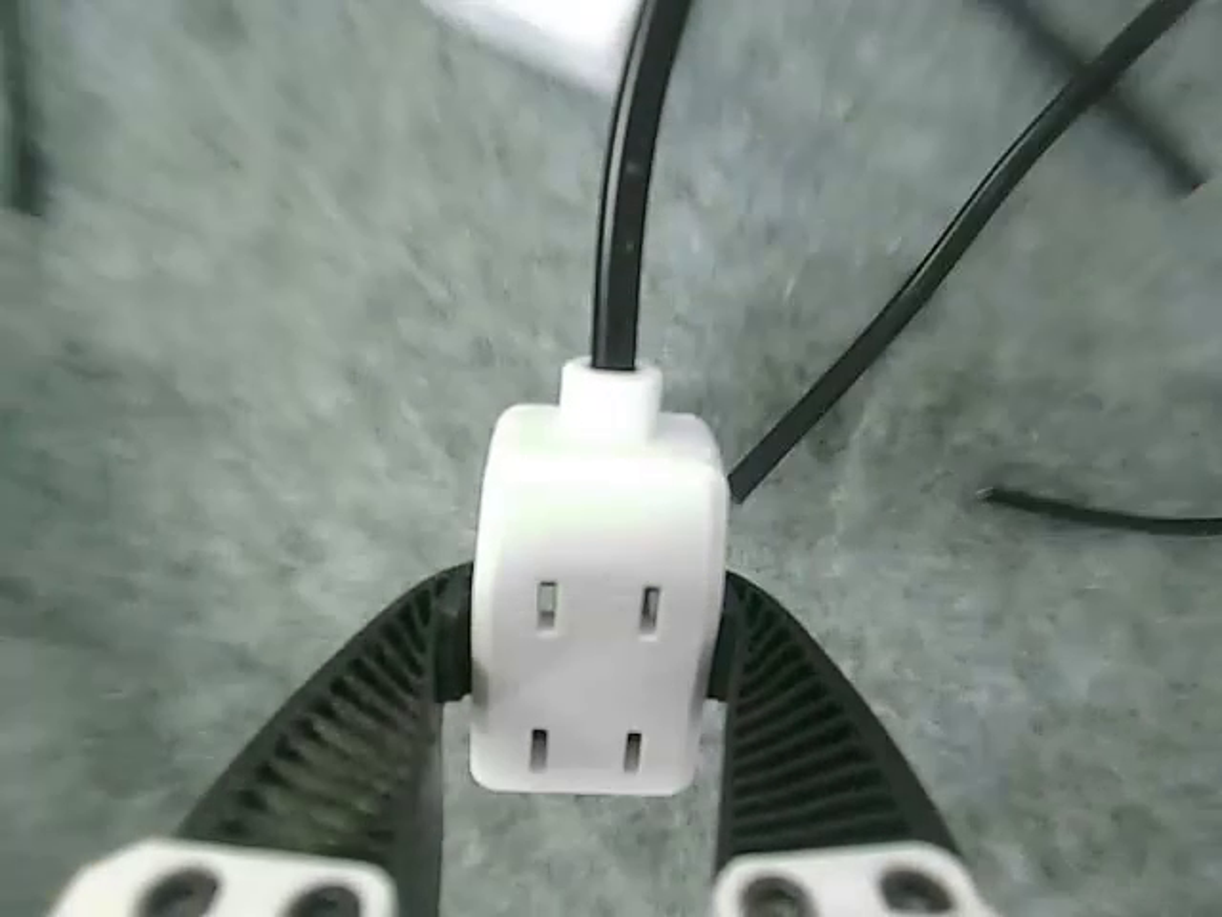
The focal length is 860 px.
Operator: Do you know how wide the white socket block is? Tell me briefly.
Robot: Just about 0.033 meters.
Operator: How long is the white socket block? Tell me briefly.
Robot: Approximately 0.059 meters.
